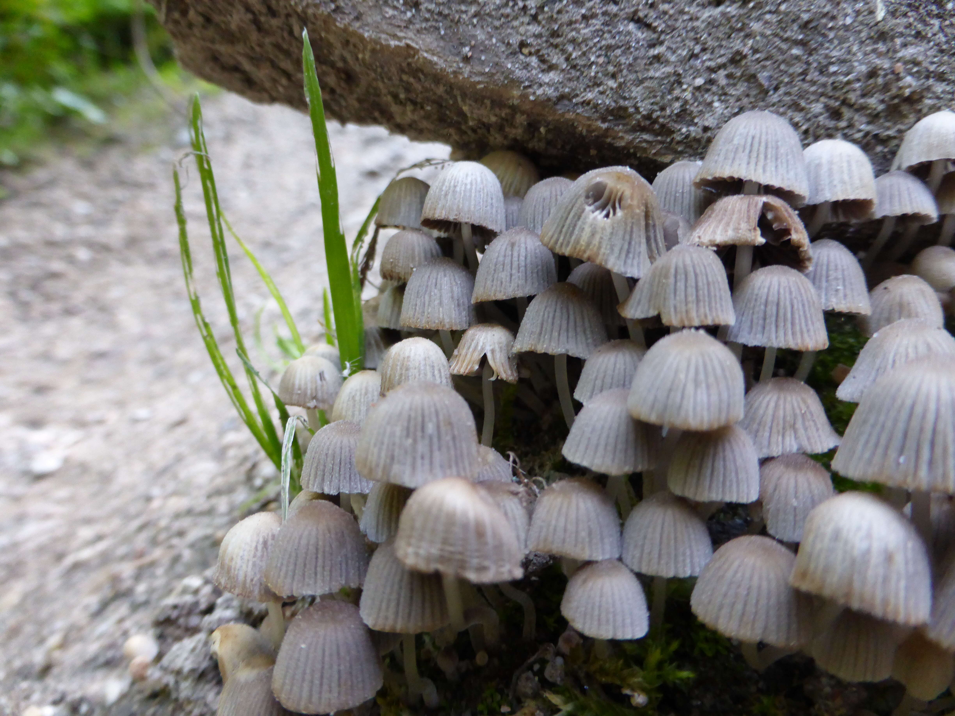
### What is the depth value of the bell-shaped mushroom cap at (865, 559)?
72 mm

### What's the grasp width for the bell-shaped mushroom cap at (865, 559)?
12 mm

